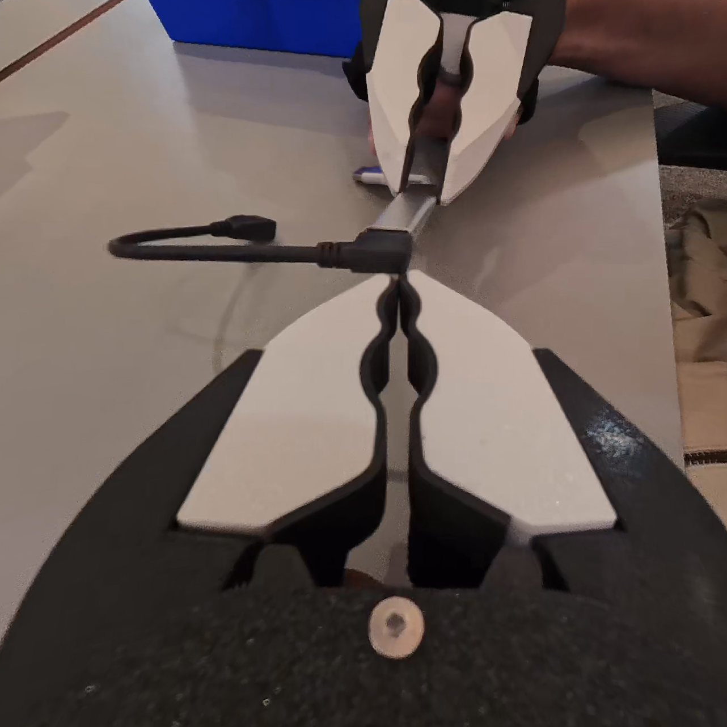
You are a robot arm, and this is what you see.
**whats closer to the camera the black plug at pixel <377, 252> or the spot at <154, 56>**
black plug at pixel <377, 252>

**Need depth of the spot at <193, 16> from the camera. In mm, please. Digits only.**
407

**How much distance separates the camera from the spot at <273, 481> in mm? Digits only.**
73

**How much distance separates the camera from the spot at <714, 203> in mm? Digits only.**
346

**Q: distance between the spot at <339, 426> and the black plug at pixel <377, 252> in mm? Digits only.**
74

**What's the range from the camera to the spot at <613, 241> in mm? Digits only.**
237

